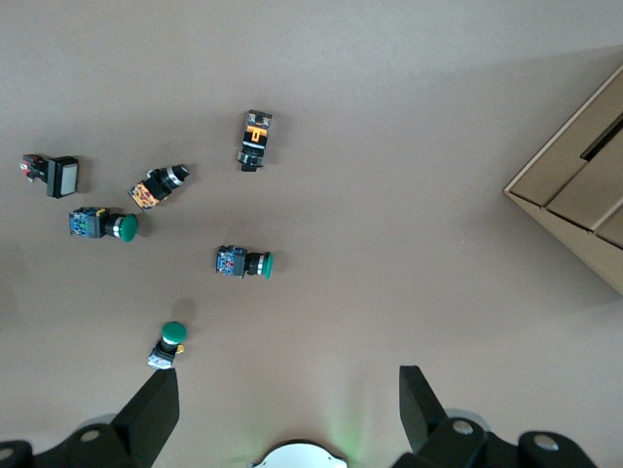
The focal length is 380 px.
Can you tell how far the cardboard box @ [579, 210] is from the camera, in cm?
41.1cm
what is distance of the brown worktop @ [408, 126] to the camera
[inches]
19.8in
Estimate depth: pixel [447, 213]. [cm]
55.2cm
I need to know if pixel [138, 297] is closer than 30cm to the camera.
no
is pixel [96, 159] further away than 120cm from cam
no
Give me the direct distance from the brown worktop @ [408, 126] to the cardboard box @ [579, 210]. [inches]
8.8in
